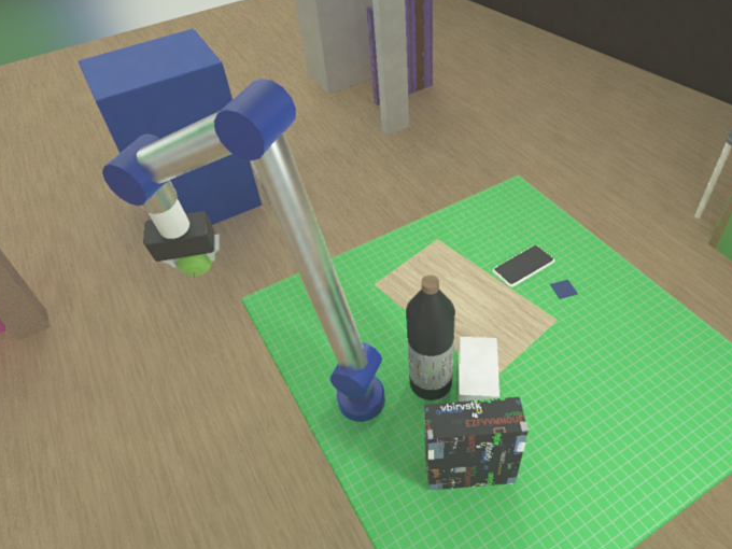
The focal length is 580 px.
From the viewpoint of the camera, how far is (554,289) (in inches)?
52.39

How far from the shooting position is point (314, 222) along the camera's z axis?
2.771 ft

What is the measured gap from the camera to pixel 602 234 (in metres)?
2.750

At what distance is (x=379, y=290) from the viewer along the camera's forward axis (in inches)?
54.26

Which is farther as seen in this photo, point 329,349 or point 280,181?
point 329,349

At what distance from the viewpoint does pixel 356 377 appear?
1.048m

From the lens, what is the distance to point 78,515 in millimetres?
2051

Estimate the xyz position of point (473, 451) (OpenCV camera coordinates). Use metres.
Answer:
(0.174, 0.287, 0.939)

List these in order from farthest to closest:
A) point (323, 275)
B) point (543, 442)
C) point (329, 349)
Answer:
1. point (329, 349)
2. point (543, 442)
3. point (323, 275)

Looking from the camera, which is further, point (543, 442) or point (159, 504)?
point (159, 504)

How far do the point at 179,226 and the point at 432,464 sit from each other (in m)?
0.572

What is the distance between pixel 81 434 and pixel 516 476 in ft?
6.092

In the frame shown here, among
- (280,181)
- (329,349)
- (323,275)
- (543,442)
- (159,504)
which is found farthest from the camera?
(159,504)

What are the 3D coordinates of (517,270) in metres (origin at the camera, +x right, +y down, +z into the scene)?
(0.363, -0.009, 1.372)

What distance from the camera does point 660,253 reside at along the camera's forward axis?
8.644 ft

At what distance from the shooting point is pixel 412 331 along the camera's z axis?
1.023 metres

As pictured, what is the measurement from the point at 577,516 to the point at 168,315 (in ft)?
6.805

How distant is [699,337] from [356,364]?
2.446ft

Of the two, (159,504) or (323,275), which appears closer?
(323,275)

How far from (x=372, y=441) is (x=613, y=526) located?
44.1 centimetres

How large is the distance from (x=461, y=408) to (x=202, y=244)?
508 mm

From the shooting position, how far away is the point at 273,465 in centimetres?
210.7

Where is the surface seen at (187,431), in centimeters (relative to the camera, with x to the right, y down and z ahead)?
(-67.6, 59.4, 223.2)
